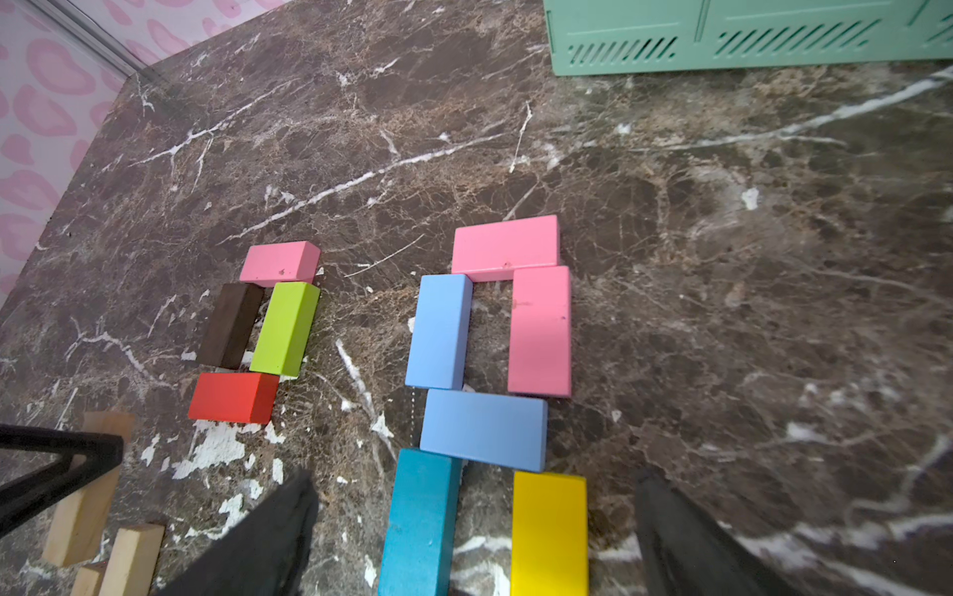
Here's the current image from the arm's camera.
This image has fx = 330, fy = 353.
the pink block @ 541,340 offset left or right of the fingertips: Right: 1.3 in
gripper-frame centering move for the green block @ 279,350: Left: 5.1 in, then down: 1.6 in
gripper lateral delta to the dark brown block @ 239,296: Left: 7.0 in
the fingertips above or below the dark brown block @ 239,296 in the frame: Below
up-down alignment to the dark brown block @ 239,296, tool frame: Down: 0.9 in
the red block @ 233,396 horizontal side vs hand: Left
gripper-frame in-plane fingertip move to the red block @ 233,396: Left: 6.3 in, then down: 2.6 in
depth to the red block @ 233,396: 8.8 in
